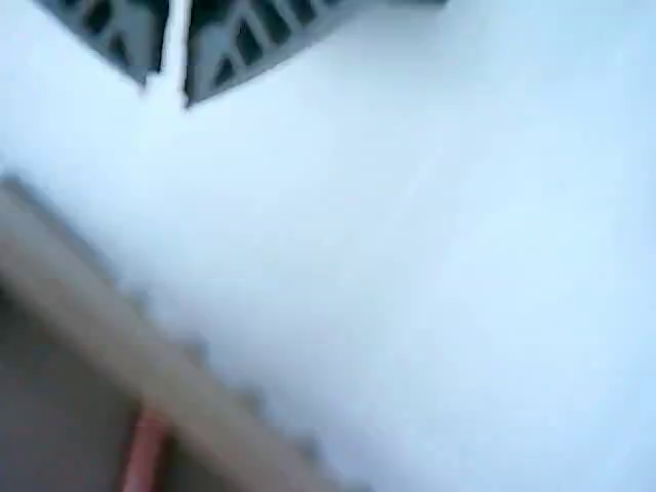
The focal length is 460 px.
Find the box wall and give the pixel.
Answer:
(114,339)

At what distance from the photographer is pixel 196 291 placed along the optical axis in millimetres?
235

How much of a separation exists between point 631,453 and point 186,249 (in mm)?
263

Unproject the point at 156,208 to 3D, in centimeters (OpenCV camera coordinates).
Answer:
(-8.4, -1.5, 23.6)

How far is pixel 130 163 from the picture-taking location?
237 mm

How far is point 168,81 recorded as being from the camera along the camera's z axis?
242mm

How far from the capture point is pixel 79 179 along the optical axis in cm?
23.4

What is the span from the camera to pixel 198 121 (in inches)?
9.55

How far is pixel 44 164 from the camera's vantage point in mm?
232

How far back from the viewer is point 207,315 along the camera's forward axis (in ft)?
0.769

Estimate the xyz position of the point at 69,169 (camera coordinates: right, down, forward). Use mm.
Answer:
(-126, -35, 233)

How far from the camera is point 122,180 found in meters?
0.236
